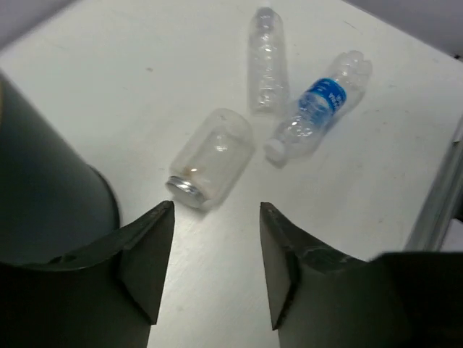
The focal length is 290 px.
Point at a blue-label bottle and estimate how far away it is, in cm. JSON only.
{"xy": [318, 109], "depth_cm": 42.3}
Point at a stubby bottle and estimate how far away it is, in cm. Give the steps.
Pixel: (212, 158)
Edge pixels: (186, 142), (238, 177)
Apparent span = √((238 − 186)² + (177 − 142)²) = 63 px
True span ≈ 9.4 cm
Distance from the camera = focal length × true span ÷ apparent span = 290 × 9.4 ÷ 63 = 43.3 cm
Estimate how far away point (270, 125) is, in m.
0.45
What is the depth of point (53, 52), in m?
0.48
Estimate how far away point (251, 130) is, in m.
0.45
